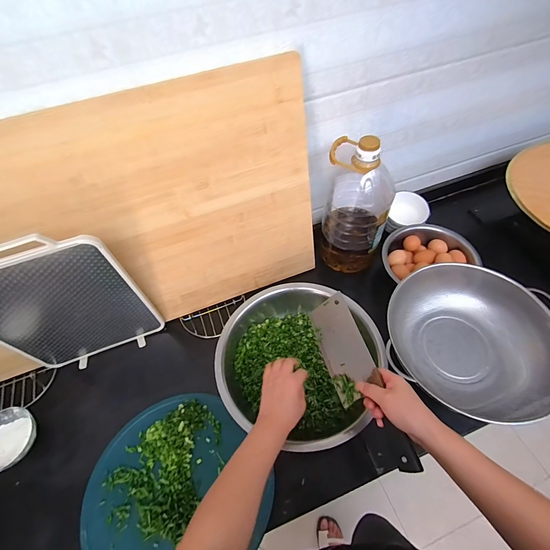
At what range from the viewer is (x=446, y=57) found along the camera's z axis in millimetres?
657

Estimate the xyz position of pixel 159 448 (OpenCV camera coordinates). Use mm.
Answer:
(-234, 351, 624)

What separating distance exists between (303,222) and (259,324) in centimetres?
26.7

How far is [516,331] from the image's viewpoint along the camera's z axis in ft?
1.998

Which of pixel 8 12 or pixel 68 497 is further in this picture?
pixel 68 497

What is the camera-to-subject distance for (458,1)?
0.576 m

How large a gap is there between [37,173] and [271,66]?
1.387 feet

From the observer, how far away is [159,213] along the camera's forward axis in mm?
609

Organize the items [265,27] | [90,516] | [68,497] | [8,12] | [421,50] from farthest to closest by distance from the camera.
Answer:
1. [68,497]
2. [421,50]
3. [90,516]
4. [265,27]
5. [8,12]

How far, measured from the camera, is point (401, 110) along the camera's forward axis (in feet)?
2.376

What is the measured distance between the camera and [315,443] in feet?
1.797

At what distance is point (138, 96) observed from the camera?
487 mm

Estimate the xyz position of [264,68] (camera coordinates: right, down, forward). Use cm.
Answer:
(-1.8, -34.7, 51.6)

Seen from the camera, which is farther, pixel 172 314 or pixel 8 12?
pixel 172 314

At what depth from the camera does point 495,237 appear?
0.947 m

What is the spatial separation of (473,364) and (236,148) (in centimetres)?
66.1

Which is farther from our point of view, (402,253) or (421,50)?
(402,253)

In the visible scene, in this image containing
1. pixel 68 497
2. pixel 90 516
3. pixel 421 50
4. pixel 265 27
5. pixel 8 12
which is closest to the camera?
pixel 8 12

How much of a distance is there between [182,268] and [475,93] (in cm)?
84.8

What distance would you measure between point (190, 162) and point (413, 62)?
512mm

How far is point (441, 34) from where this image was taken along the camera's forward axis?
61.6cm

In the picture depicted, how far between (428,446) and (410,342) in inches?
10.70

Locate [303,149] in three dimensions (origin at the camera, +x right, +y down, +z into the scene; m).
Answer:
(0.059, -0.258, 0.632)
